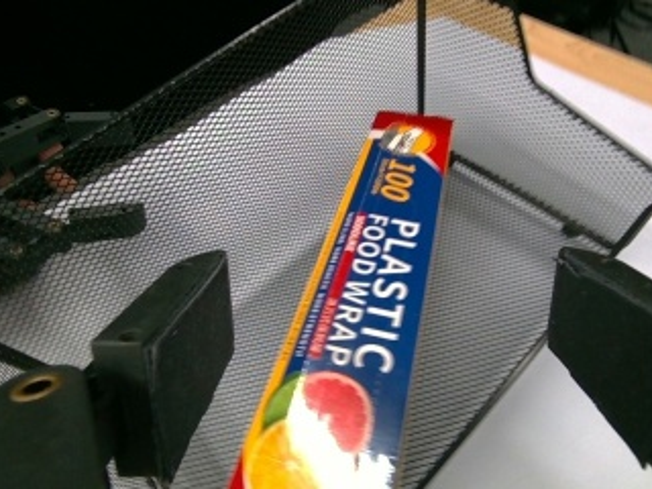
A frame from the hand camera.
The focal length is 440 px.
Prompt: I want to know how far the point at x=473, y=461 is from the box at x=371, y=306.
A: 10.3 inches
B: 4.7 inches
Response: B

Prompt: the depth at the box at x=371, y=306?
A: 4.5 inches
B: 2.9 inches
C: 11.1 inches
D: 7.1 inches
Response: D

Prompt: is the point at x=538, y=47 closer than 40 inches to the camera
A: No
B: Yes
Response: B

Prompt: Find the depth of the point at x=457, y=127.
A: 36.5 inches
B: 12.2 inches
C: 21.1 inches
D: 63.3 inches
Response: B

